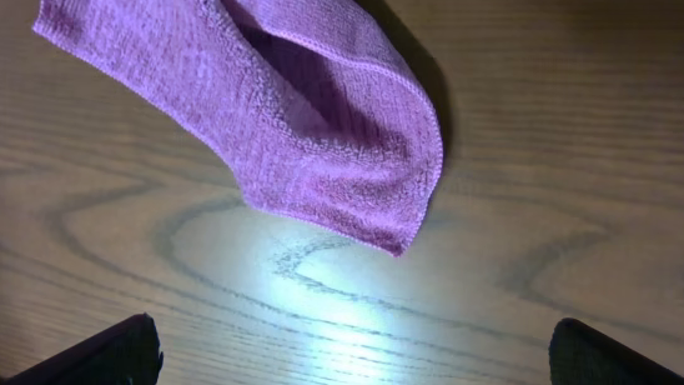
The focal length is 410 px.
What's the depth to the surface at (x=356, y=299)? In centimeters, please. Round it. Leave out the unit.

25

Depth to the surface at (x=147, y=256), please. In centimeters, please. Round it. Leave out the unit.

29

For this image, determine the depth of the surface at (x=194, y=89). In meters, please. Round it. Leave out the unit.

0.24

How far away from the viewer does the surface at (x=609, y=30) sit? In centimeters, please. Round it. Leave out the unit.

20

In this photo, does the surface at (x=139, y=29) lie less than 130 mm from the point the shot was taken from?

no

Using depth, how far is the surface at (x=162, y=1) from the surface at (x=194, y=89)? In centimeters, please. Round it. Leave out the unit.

5

